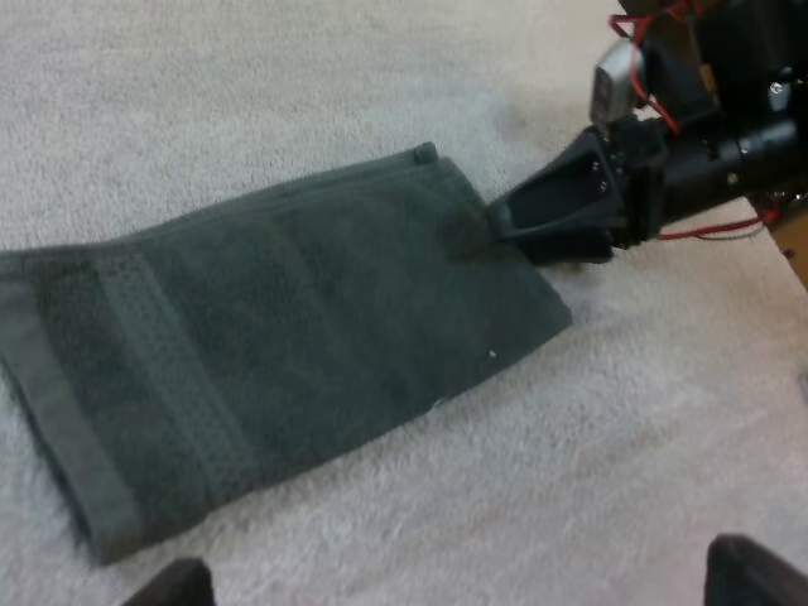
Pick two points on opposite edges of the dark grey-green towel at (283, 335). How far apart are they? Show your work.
True span ≈ 13.6 cm
Edges: (221, 204), (340, 454)
Apparent span = sqrt((340 - 221)^2 + (454 - 204)^2) = 277 px
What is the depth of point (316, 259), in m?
0.390
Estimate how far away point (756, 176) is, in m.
0.395
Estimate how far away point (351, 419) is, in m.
0.362
